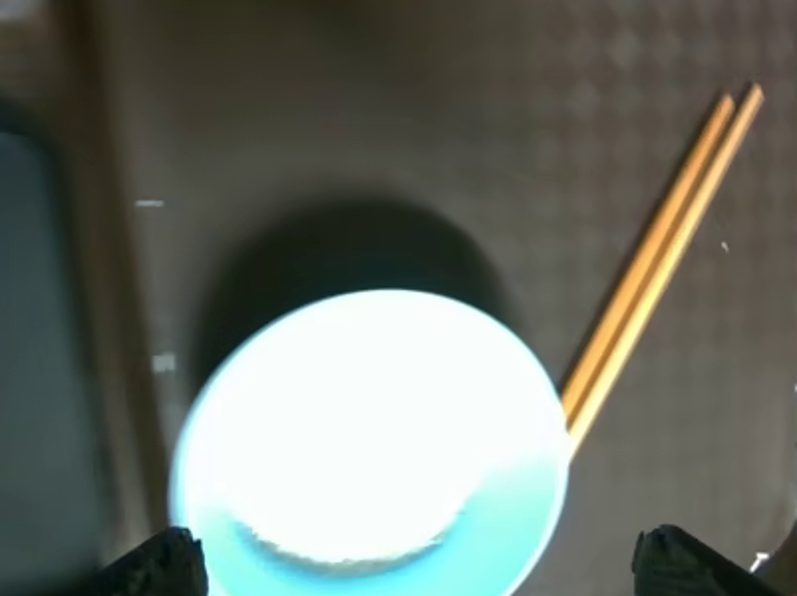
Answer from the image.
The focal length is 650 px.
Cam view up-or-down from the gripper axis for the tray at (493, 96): up
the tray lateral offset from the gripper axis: right by 2.8 cm
